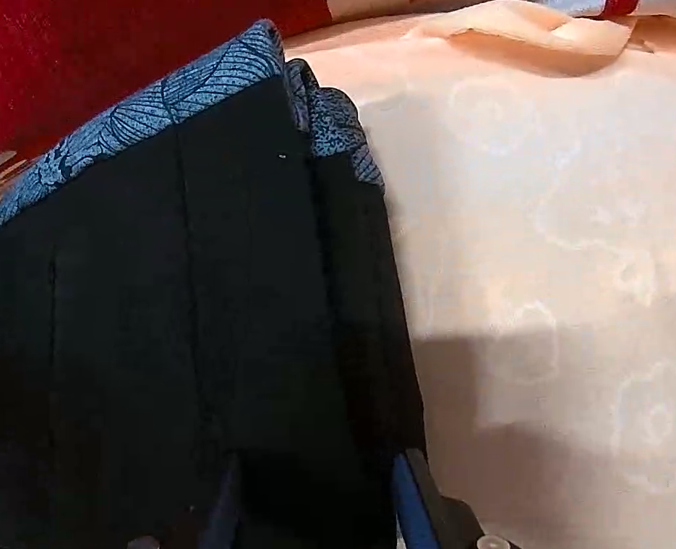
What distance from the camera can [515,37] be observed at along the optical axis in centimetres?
18.2

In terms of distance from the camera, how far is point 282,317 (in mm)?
140

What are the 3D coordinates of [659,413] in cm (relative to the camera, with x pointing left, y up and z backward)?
(-13.0, -4.9, -13.9)

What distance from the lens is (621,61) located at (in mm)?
189

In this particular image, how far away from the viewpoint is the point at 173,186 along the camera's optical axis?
0.161 meters

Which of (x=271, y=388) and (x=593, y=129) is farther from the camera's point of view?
(x=593, y=129)

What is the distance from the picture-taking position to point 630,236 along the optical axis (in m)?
0.164

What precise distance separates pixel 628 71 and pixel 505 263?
0.143m

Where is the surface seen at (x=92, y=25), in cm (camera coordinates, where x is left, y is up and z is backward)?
(12.2, 13.5, -17.8)

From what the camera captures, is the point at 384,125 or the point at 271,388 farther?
the point at 384,125

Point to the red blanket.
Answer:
(2, 3)

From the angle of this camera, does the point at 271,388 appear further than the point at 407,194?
No

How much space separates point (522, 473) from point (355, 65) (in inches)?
8.02

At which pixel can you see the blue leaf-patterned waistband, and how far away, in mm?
(183,97), 167 mm

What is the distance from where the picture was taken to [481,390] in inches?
6.39

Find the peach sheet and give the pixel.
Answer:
(617, 292)

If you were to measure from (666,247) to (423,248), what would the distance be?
0.112 meters

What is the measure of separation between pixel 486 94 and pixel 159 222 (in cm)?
16.0

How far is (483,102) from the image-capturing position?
7.77 inches

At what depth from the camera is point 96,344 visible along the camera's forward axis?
0.159 metres
